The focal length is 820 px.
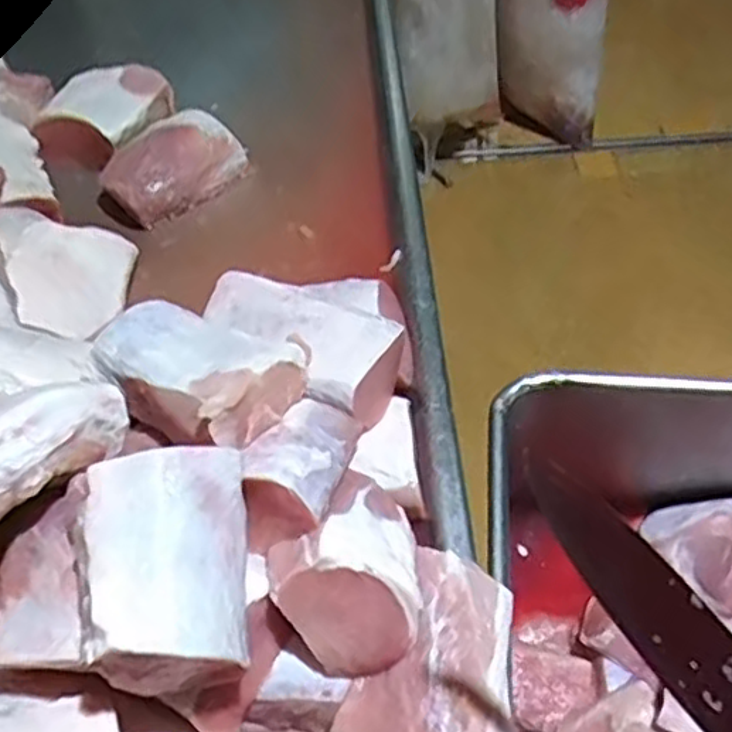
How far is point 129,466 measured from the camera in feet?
1.795

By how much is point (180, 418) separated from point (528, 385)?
46.3 cm

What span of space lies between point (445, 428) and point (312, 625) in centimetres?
26.0

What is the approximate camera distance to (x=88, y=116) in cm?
109.4

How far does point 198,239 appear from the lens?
1.019m

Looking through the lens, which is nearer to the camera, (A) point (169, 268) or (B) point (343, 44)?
(A) point (169, 268)

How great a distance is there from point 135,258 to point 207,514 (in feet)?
1.652

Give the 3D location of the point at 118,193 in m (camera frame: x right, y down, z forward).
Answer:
(-0.303, -0.211, 1.018)

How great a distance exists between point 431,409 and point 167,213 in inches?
18.25

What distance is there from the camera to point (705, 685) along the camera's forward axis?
0.431 meters

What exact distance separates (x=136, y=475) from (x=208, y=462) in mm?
49

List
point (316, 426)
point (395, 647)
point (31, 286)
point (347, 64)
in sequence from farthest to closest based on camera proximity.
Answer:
point (347, 64)
point (31, 286)
point (316, 426)
point (395, 647)

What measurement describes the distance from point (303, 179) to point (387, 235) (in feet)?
0.645

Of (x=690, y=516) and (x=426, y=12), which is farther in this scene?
(x=426, y=12)

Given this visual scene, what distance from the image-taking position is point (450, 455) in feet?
2.415

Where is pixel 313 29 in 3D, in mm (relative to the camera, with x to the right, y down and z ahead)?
(-85, -547, 1348)

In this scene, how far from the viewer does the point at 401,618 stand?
0.548 metres

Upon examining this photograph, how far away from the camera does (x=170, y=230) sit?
1.025 meters

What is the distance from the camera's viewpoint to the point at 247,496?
59.1 cm

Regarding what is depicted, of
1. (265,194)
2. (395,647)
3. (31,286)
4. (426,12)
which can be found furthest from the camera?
(426,12)

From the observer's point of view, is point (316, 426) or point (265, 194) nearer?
point (316, 426)

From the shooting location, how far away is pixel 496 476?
0.884 metres

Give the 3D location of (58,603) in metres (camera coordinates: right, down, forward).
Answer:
(-0.202, 0.157, 0.544)
